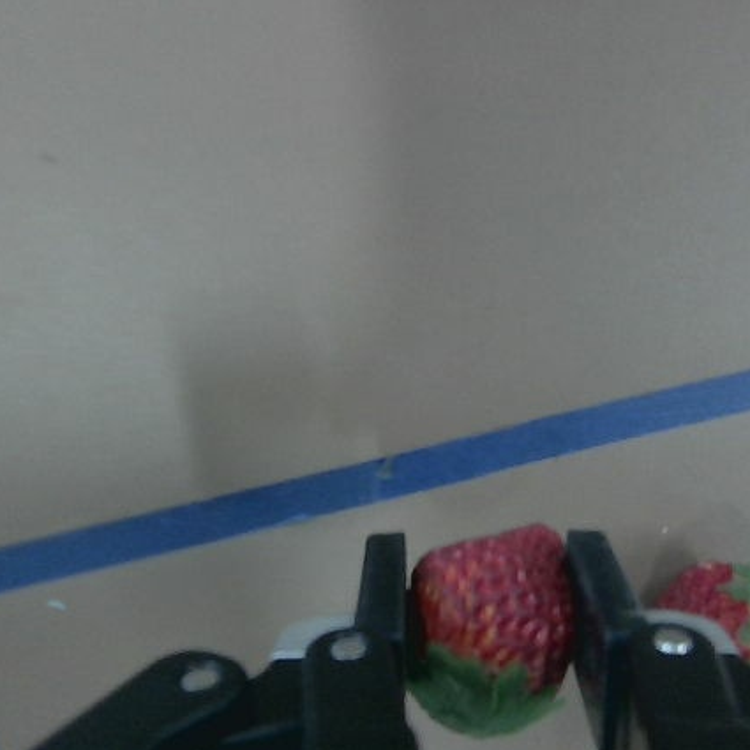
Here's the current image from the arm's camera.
the strawberry seen at (491,599)_width: 2.5 centimeters
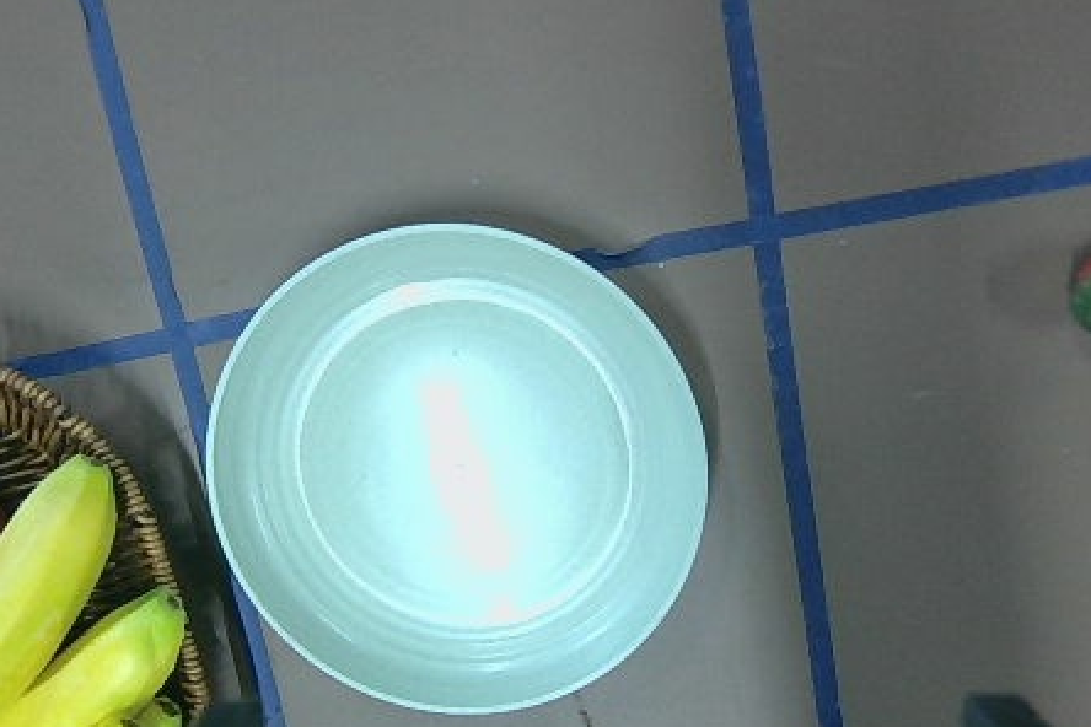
the pale mint plate seen at (455,450)_width: 19.6 centimeters
